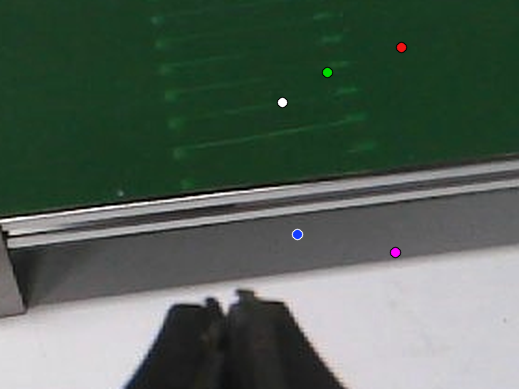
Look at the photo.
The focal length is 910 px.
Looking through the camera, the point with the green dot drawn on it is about 38.6 cm away.
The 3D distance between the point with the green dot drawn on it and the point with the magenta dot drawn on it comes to 9.2 cm.
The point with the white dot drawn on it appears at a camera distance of 37.5 cm.
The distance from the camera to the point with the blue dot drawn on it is 42.4 cm.
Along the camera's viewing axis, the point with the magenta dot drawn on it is 42.1 cm out.
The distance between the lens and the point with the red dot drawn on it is 39.6 cm.
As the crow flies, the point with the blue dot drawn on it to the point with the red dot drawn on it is 9.7 cm.
